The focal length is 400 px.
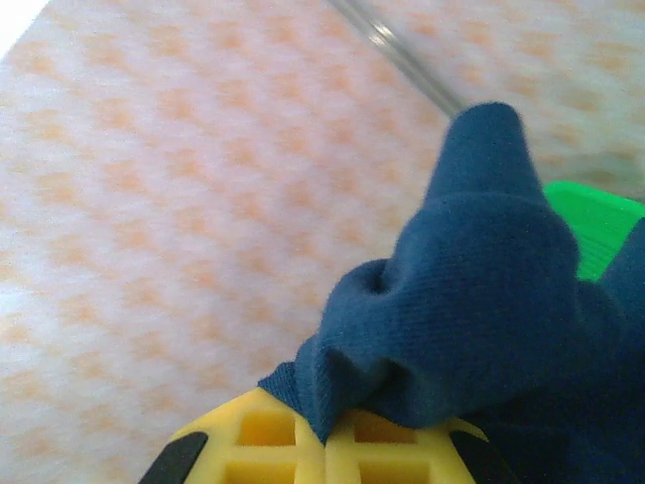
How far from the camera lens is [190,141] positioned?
25.14 inches

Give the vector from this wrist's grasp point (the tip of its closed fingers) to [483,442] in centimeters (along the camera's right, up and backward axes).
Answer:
(2.4, 0.4, 3.3)

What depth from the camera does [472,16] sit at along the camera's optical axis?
1.919ft

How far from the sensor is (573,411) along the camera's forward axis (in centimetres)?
8.1

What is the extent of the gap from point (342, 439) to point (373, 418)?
1.1cm

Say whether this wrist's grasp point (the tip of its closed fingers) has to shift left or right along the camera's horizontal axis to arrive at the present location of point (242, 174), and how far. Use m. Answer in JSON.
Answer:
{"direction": "left", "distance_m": 0.144}

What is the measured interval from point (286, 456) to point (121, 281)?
2.163 ft

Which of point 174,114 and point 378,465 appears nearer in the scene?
point 378,465

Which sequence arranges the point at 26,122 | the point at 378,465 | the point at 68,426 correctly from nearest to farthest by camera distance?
the point at 378,465 < the point at 26,122 < the point at 68,426

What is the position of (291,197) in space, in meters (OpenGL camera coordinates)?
(-0.062, 0.074, -0.705)

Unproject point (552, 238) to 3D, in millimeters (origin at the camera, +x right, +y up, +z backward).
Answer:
(35, 0, -61)

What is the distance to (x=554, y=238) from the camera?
6.1 cm

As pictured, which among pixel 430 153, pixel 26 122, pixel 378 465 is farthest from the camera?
pixel 430 153

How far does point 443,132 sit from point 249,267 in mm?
467

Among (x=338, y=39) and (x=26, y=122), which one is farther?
(x=338, y=39)

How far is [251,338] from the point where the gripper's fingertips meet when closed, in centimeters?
64.8

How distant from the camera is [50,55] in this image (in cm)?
55.5

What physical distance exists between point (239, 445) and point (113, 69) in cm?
66.9

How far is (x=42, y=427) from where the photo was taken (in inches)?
24.46

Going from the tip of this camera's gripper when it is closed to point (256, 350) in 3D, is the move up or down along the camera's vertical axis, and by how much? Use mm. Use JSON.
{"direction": "down", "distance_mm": 168}

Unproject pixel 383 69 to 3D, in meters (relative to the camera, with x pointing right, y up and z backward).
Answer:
(0.106, 0.317, -0.733)

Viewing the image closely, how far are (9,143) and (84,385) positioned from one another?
385 mm

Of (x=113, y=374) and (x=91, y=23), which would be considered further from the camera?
(x=113, y=374)

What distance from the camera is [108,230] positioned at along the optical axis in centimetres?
61.5

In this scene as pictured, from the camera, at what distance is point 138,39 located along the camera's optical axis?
0.591 meters

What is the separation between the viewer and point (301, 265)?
2.380 feet

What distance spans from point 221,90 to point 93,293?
386mm
